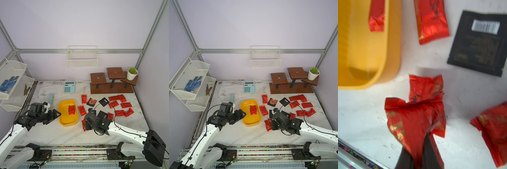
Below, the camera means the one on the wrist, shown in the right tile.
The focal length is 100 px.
### Would the barcode label seen at (485, 26) go between two walls 8mm apart? Answer in JSON.
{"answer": false}

### Measure the black sachet seen at (480, 52) to the barcode label seen at (485, 26), straight line. I need it in mm. Answer in JSON.
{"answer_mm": 38}

### How far back from the lens is the barcode label seen at (485, 26) in mm? Answer in JSON.
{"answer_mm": 161}

